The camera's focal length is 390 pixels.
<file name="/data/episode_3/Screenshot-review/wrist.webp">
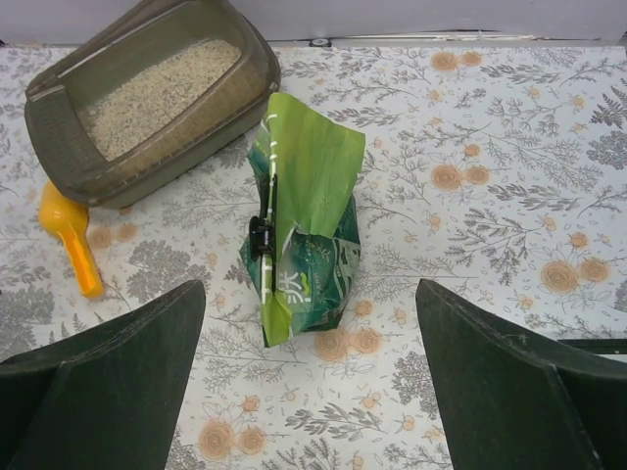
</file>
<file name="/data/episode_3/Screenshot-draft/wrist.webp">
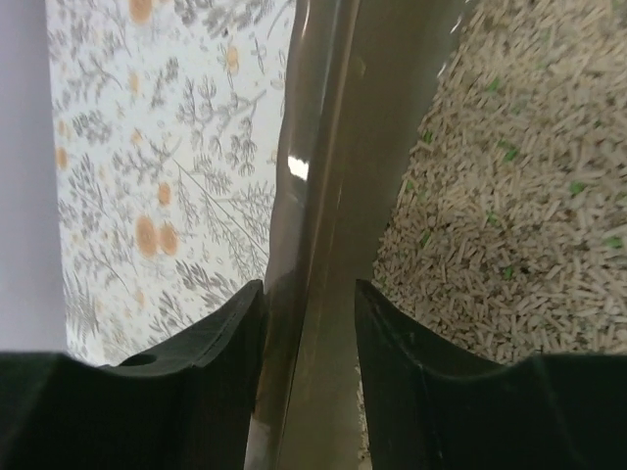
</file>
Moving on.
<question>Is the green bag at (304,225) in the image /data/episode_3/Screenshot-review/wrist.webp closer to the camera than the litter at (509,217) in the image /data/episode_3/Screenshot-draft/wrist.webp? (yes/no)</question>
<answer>no</answer>
